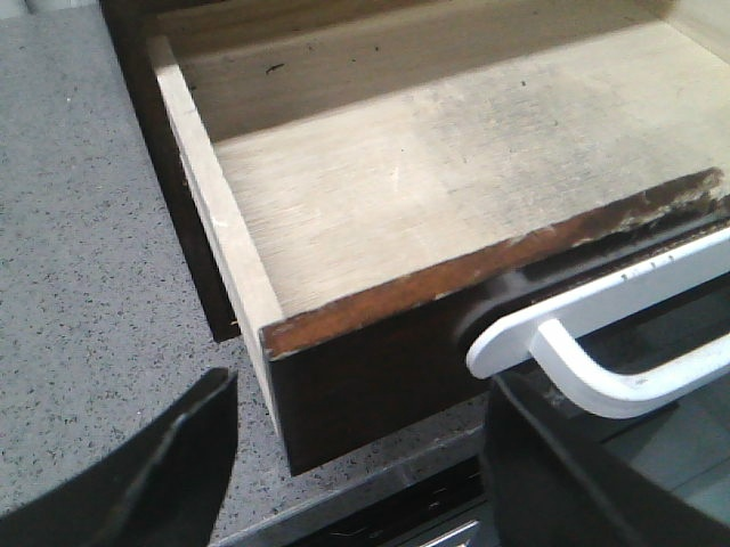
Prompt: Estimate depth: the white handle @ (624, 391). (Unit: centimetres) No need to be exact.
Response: 15 centimetres

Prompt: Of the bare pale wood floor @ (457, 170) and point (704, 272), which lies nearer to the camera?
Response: point (704, 272)

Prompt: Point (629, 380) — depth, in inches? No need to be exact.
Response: 6 inches

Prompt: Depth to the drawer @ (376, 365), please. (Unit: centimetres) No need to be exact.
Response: 15 centimetres

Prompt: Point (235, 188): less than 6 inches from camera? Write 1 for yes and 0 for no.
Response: 0

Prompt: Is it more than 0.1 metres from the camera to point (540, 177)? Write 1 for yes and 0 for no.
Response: 1

